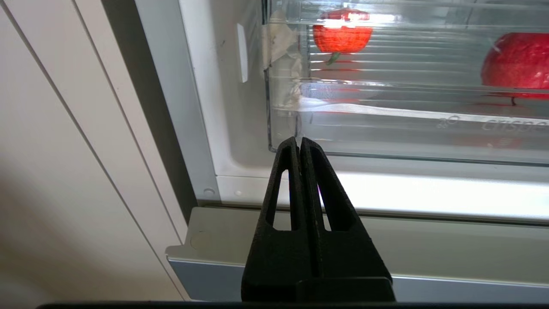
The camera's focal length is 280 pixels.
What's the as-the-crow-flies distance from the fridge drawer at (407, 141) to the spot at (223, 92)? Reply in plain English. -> Best guess: 179 millimetres.
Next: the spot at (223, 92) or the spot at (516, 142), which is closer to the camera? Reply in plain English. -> The spot at (223, 92) is the nearer one.
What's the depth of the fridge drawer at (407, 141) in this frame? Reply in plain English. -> It's roughly 267 millimetres from the lens.
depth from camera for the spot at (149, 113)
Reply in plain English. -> Somewhere near 261 millimetres.
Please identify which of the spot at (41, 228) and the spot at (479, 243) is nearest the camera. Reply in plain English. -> The spot at (479, 243) sits closer.
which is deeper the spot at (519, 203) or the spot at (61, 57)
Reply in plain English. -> That's the spot at (519, 203).
